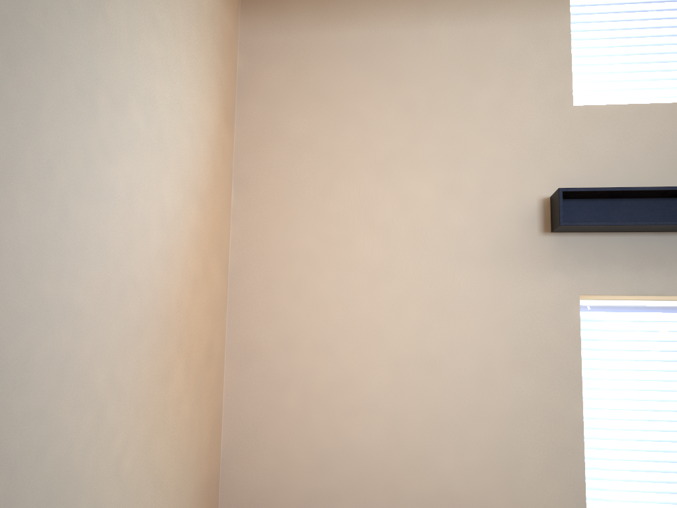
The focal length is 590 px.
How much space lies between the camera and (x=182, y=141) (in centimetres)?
290

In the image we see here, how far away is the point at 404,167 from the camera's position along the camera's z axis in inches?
142

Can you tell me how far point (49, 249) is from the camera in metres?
1.84

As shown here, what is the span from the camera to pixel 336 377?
3486 mm

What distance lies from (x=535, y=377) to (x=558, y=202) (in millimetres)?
1000

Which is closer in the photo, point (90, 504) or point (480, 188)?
point (90, 504)

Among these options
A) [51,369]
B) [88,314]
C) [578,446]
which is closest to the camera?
[51,369]

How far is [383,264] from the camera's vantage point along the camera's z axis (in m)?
3.54

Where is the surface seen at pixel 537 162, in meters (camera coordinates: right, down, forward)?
(1.19, -0.64, 3.50)

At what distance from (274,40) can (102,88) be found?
1.91 metres

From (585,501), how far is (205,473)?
6.91ft

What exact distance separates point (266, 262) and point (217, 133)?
82 centimetres

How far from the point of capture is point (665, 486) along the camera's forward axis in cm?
353

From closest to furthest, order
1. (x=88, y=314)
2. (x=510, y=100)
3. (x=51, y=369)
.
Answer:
(x=51, y=369) < (x=88, y=314) < (x=510, y=100)

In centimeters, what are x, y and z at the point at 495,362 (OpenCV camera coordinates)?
(91, 54, 339)

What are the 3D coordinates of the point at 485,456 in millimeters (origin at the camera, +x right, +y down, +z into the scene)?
(836, 1059, 3329)

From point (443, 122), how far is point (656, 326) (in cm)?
184

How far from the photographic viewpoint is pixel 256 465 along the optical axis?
3.48m

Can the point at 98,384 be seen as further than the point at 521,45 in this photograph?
No

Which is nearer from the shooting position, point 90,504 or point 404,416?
point 90,504

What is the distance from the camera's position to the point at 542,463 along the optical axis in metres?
3.29

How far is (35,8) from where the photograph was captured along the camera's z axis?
1768 mm

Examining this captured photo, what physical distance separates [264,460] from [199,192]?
1.61m
